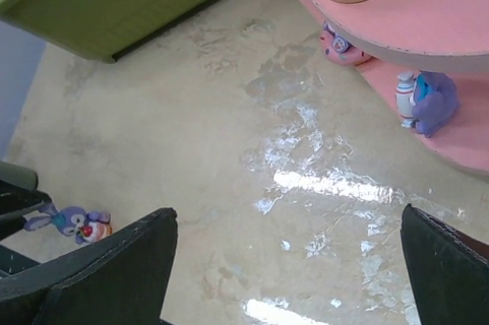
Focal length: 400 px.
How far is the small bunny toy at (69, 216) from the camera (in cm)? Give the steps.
True size ≈ 3.5 cm
Edge pixels: (66, 235), (72, 206)
Size in pixels = √((72 - 66)² + (235 - 206)²) = 30 px
Depth = focal length · true size / size in pixels = 400 · 3.5 / 30 = 46.7 cm
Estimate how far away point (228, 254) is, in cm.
40.3
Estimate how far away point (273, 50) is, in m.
0.446
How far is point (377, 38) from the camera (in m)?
0.160
